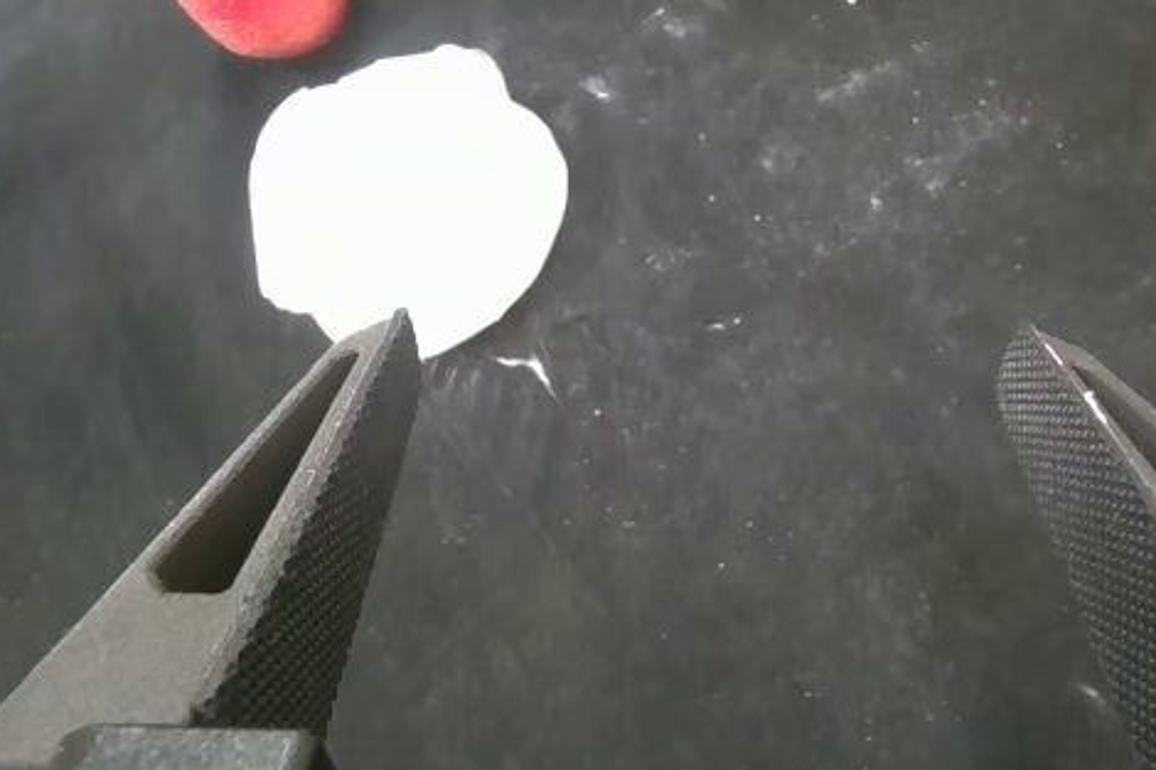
required jaw opening for the dish	4 in.
estimated depth of the dish	10 in.
